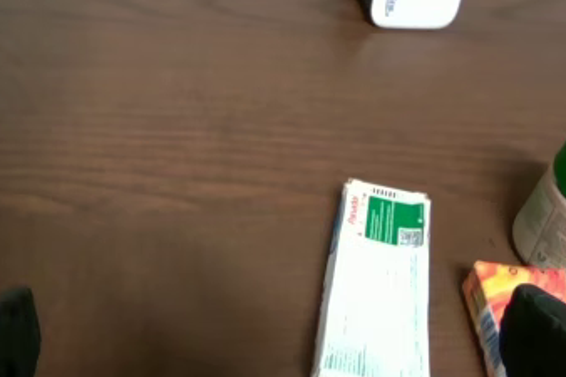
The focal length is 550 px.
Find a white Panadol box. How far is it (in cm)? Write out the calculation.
Position in the image: (372, 352)
Edges: (324, 294), (425, 308)
Size in the image = √((425 - 324)² + (308 - 294)²) = 102 px
Physical size ≈ 5.2 cm
Depth = focal length · physical size / size in the image = 550 · 5.2 / 102 = 28.0 cm
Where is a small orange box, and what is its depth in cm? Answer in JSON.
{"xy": [494, 278], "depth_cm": 28.7}
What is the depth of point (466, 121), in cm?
43.3
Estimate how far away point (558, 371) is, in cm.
7.7
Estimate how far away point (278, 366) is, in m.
0.270
